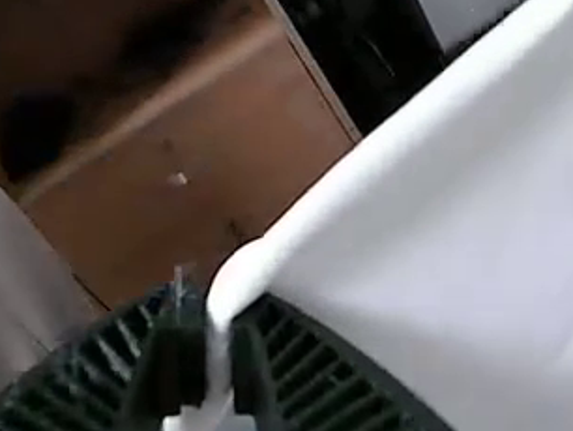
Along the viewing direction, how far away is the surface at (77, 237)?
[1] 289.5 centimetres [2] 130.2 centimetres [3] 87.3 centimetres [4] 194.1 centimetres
[2]

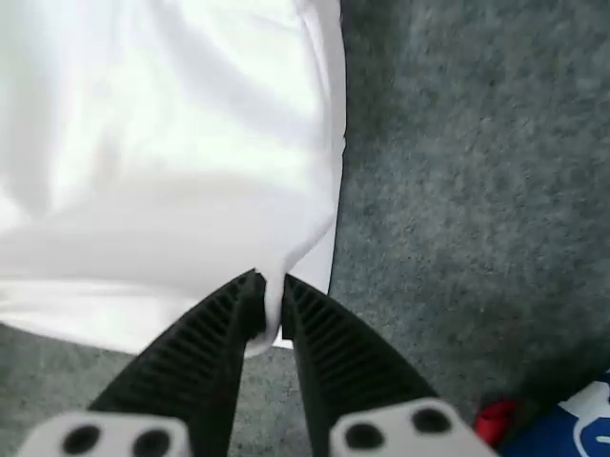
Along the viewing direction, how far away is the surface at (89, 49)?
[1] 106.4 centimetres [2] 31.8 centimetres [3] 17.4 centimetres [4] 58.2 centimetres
[3]

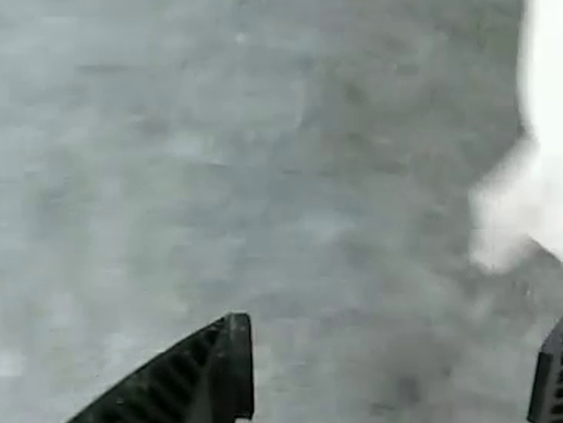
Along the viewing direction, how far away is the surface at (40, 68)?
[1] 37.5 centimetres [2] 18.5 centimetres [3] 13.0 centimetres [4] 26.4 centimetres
[2]

